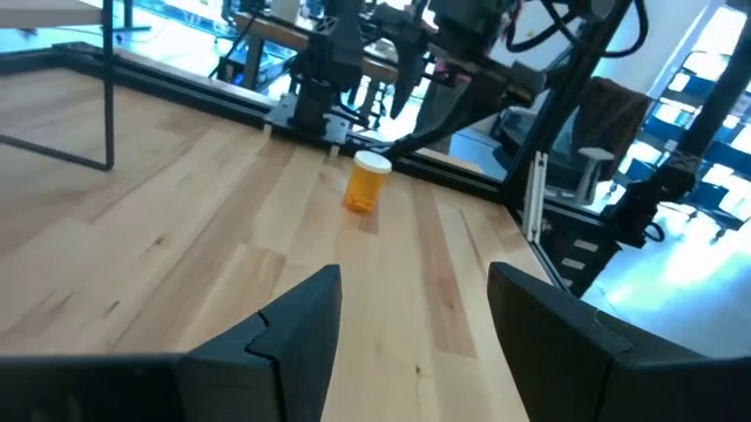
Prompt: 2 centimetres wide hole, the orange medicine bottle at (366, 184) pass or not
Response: No

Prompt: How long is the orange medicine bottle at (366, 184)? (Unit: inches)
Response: Probably 3.0 inches.

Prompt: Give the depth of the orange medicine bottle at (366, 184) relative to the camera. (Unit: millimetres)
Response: 449 millimetres.

